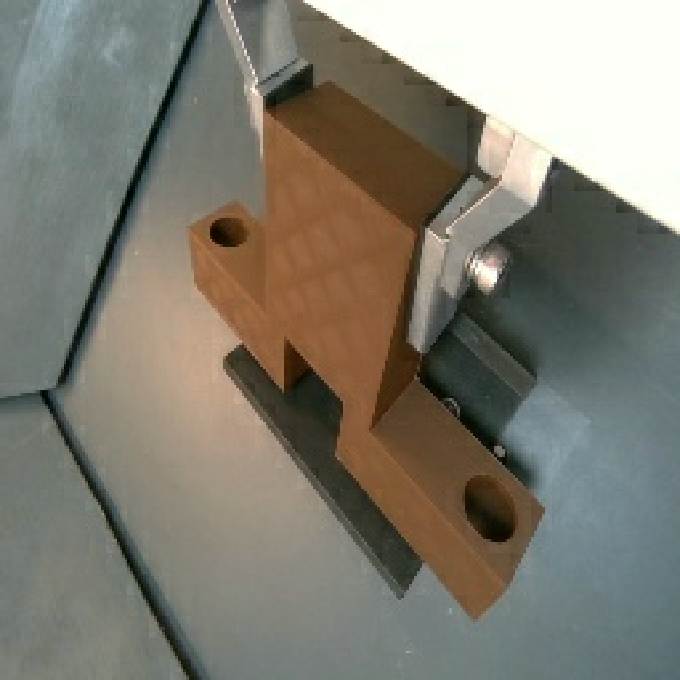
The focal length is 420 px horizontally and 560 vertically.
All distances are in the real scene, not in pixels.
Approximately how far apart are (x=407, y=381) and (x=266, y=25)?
107 millimetres

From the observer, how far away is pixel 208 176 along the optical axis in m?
0.271

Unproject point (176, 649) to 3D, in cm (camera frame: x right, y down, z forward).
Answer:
(-10.3, 15.4, 27.1)

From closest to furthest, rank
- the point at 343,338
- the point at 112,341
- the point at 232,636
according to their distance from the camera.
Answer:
the point at 343,338
the point at 232,636
the point at 112,341

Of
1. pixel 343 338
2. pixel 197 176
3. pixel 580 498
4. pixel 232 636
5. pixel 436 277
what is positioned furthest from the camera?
pixel 197 176

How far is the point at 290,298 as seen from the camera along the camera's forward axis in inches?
6.27

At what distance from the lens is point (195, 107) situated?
0.913ft

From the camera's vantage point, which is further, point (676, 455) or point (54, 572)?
point (54, 572)

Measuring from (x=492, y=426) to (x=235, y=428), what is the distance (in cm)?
15.0

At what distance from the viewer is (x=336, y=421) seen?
0.204m

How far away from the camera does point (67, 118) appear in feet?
0.898

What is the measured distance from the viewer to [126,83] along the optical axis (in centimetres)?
27.4

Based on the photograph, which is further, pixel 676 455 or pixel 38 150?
pixel 38 150

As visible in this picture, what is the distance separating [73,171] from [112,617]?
22.7cm

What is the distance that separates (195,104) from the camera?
27.8cm

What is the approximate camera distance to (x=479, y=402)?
7.44 inches

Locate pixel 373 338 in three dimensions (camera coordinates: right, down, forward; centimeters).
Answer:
(1.3, 0.0, 13.3)

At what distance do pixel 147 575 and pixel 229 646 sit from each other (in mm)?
75

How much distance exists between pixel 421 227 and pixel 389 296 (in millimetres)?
19

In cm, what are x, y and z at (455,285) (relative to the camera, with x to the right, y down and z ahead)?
(3.2, -1.1, 10.8)

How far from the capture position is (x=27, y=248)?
0.293 metres

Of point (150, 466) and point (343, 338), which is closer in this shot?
point (343, 338)

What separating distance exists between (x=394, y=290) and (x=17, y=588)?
0.991 feet
